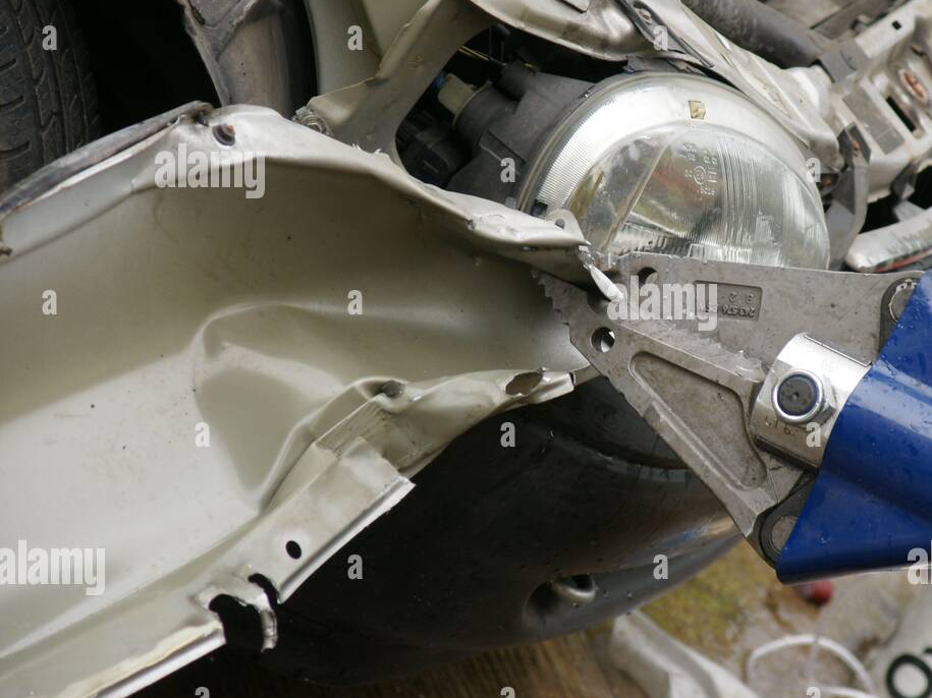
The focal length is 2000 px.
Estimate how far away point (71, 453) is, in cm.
117.7
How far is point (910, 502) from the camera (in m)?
1.238
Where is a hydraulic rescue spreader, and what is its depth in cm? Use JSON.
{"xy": [909, 450], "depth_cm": 122.9}
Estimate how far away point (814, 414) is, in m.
1.245
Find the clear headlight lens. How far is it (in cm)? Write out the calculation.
Location: (683, 175)
Edge pixels: (548, 140), (821, 209)
Size in the image = √((821 - 548)² + (209 - 140)²) = 282 px
True size ≈ 19.4 cm
Depth = focal length · true size / size in the image = 2000 · 19.4 / 282 = 137.6 cm
